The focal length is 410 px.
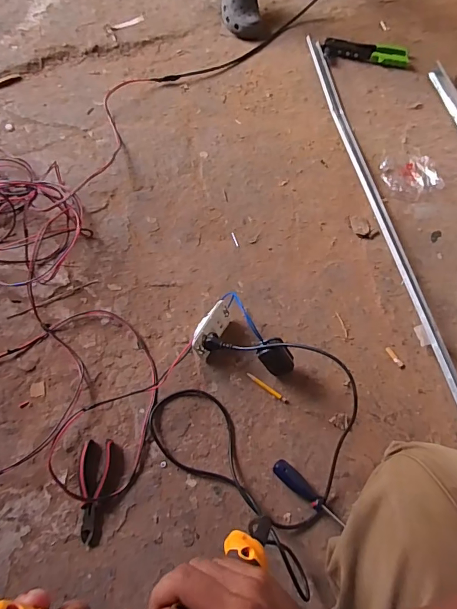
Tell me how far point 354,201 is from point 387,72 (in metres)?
0.50

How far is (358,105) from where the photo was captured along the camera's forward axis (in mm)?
1126

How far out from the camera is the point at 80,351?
81.1cm

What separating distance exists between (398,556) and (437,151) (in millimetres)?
1013

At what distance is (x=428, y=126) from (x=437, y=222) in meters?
0.32

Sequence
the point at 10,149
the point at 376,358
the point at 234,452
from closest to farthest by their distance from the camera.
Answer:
the point at 234,452, the point at 376,358, the point at 10,149

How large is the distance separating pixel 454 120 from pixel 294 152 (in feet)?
1.51

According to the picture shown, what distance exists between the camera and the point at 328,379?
0.80 meters

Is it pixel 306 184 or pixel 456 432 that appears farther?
pixel 306 184

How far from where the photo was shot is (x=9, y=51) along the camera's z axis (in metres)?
1.19

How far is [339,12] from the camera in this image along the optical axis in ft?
4.33

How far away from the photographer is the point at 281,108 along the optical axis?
113.3 centimetres

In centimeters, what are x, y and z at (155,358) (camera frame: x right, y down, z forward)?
(-14.5, 10.6, 80.7)

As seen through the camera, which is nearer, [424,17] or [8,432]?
[8,432]

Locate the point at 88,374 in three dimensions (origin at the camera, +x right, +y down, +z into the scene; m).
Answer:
(-0.273, 0.137, 0.794)

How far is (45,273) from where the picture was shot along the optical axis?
879mm

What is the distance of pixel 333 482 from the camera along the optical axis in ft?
2.36

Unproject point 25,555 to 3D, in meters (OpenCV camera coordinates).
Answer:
(-0.329, 0.408, 0.663)

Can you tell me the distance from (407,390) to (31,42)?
139.4cm

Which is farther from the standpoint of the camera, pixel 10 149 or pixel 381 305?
pixel 10 149

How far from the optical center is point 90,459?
2.332 ft

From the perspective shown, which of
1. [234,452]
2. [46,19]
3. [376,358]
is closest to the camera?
[234,452]

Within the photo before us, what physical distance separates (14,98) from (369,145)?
0.97m
